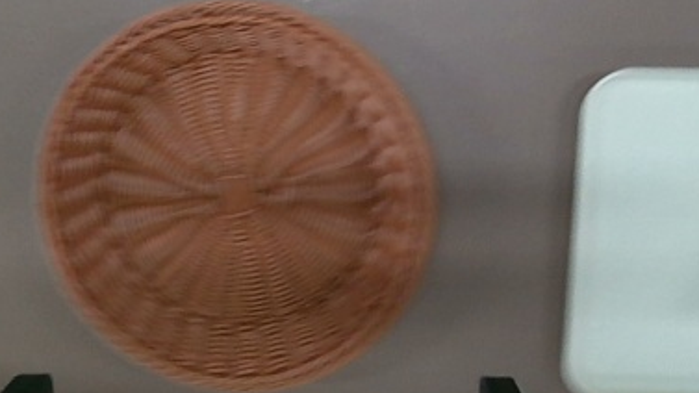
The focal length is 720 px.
Q: Say the depth of the cream tray near <653, 312>.
[a] 1.123 m
[b] 0.798 m
[c] 0.403 m
[d] 0.567 m
A: [d]
Q: Could you tell me whether the round reddish-brown basket near <232, 191> would fit into a gap 0.2 m wide?
[a] Yes
[b] No
A: [b]
Q: What's the depth of the round reddish-brown basket near <232, 191> in this frame?
[a] 1.197 m
[b] 0.564 m
A: [b]
